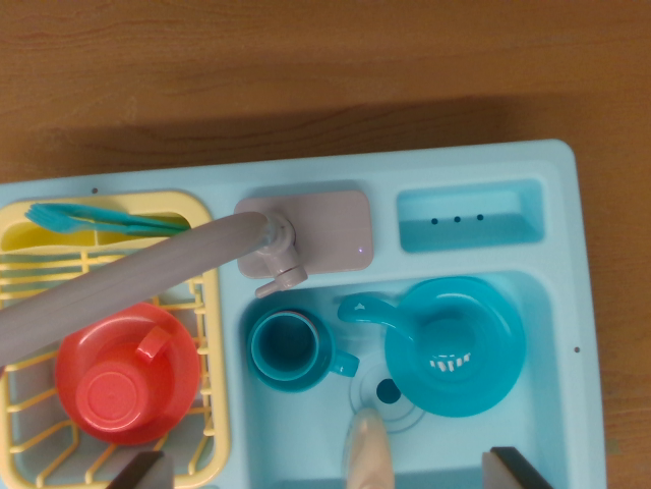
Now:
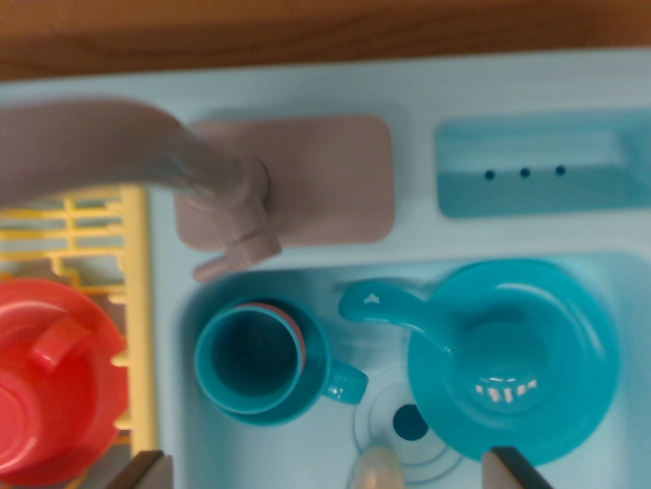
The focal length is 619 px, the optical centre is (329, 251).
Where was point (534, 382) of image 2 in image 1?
[467, 356]
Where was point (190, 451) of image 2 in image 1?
[246, 409]
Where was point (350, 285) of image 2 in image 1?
[344, 298]
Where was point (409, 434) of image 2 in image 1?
[387, 399]
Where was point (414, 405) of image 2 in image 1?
[390, 379]
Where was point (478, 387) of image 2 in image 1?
[431, 362]
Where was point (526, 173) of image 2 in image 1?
[458, 220]
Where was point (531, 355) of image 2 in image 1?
[465, 339]
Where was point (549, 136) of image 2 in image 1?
[471, 196]
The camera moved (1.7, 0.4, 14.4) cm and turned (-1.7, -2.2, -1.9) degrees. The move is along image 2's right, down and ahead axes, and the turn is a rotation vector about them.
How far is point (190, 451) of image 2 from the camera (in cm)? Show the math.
In image 1: (246, 409)
Lens distortion: small
Without the rotation = (246, 409) rotated by (1.7, 2.2, 1.9) degrees = (266, 387)
Disparity in x = 266 - 190 = 76 px
Pixels from centre = 266 - 329 = -63 px
Depth = (focal length * move right - pixels from centre * move ahead) / disparity = (619 * 1.7 - (-63) * 14.4) / 76 = (1052.3 - (-907.2)) / 76 = 1959.5 / 76 = 25.8 cm
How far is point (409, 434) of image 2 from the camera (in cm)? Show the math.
In image 1: (387, 399)
Lens distortion: small
Without the rotation = (387, 399) rotated by (1.7, 2.2, 1.9) degrees = (406, 383)
Disparity in y = 383 - 434 = -51 px
Pixels from centre = 383 - 251 = 132 px
Depth = (focal length * move down - pixels from centre * move ahead) / disparity = (619 * 0.4 - 132 * 14.4) / (-51) = (247.6 - 1900.8) / (-51) = -1653.2 / (-51) = 32.4 cm
